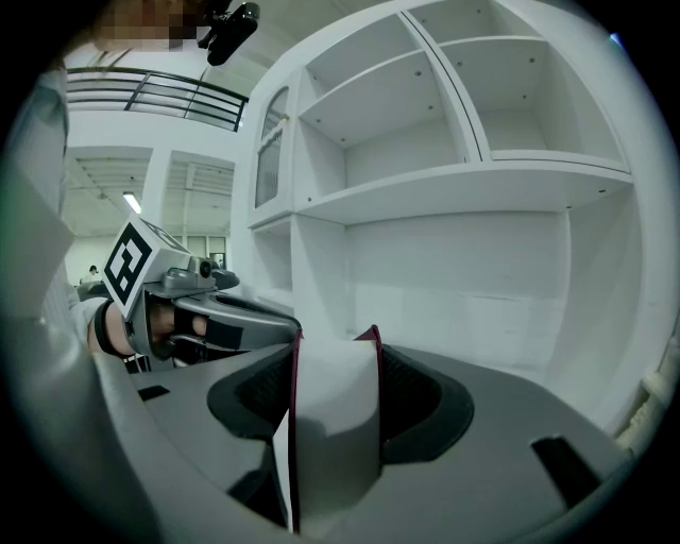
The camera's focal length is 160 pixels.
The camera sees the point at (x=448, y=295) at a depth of 39 centimeters.
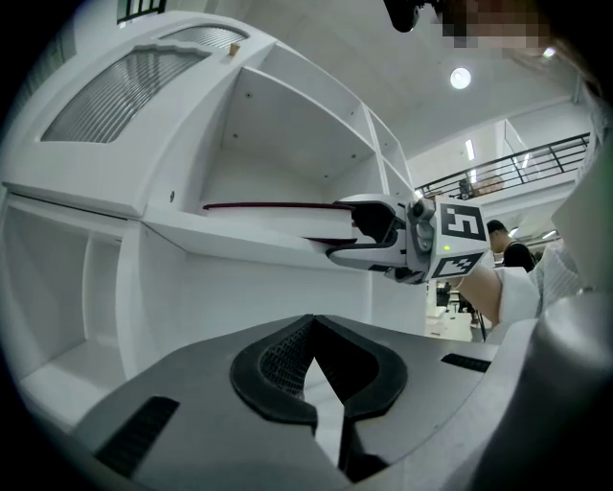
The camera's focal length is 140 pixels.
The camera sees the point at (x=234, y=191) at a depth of 35 centimeters.
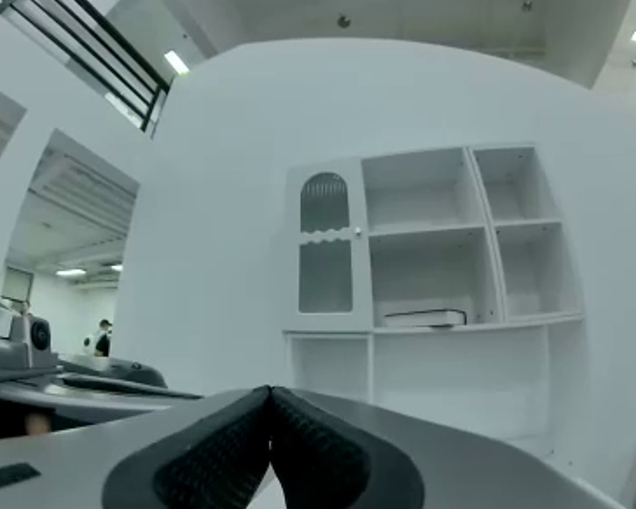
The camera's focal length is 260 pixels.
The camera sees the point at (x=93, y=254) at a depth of 343 centimeters.
